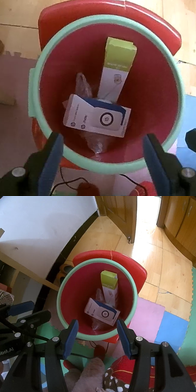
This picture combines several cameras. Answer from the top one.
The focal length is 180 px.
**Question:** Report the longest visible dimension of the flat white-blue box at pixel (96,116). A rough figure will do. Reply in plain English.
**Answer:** Approximately 6 inches.

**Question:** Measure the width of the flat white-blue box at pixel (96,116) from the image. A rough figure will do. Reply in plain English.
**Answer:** Around 3 inches, I'd say.

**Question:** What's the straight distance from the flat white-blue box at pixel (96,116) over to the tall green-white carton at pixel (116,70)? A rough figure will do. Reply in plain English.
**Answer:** It comes to 5 inches.

